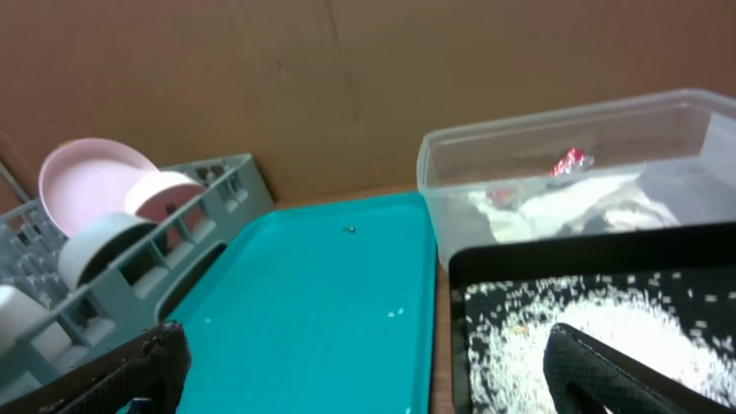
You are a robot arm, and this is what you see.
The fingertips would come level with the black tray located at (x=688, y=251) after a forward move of 0.207 m.
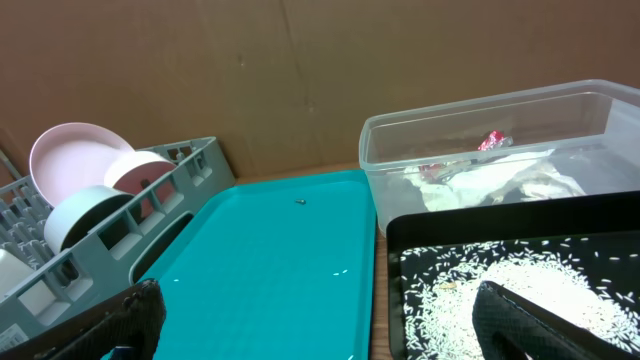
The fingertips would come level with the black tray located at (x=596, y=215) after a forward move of 0.208 m.
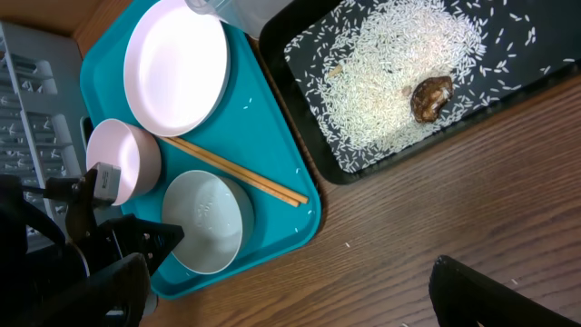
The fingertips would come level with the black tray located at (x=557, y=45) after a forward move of 0.181 m.
